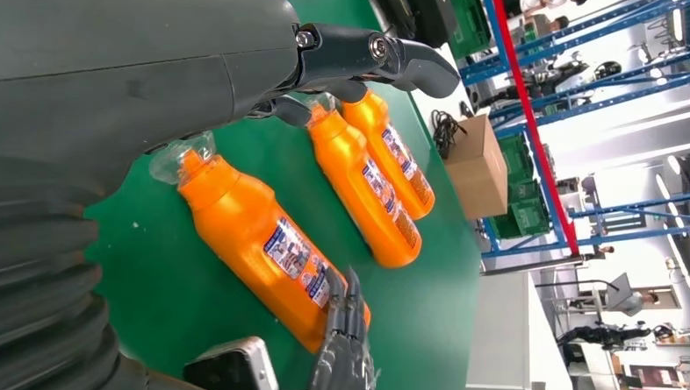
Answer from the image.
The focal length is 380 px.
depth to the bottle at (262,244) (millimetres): 363
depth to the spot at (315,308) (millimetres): 391
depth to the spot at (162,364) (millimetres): 323
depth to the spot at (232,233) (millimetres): 351
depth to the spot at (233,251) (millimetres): 358
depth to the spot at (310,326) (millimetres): 391
